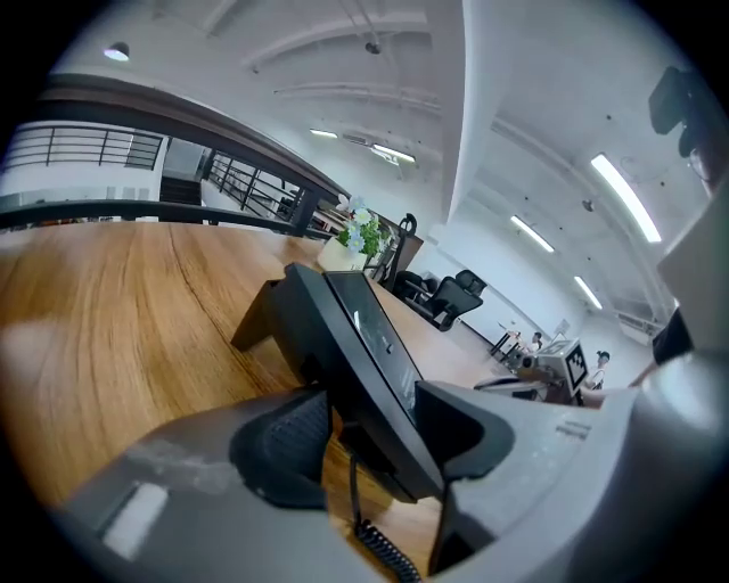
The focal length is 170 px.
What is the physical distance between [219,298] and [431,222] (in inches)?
205.09

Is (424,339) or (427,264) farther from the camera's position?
(427,264)

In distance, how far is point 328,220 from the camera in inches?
97.60

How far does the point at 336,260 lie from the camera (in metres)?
0.397

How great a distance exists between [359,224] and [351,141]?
572.6 centimetres

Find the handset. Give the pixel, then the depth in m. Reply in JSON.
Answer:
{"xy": [341, 354], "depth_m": 0.092}

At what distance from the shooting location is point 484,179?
310.2 cm

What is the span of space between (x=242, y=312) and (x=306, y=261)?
0.252m

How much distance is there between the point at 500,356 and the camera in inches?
152.26

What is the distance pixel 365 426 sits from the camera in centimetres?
9.5

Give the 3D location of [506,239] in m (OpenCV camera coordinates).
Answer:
(3.823, -1.521, 3.884)

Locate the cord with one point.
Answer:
(382, 548)

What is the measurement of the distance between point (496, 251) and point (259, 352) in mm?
5480

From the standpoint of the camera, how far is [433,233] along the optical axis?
4.561 metres

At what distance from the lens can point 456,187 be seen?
94.10 inches

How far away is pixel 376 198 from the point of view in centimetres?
479.4

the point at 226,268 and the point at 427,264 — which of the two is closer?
the point at 226,268

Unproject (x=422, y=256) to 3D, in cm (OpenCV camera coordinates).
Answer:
(157.8, -110.2, 480.8)

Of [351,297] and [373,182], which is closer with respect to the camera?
[351,297]
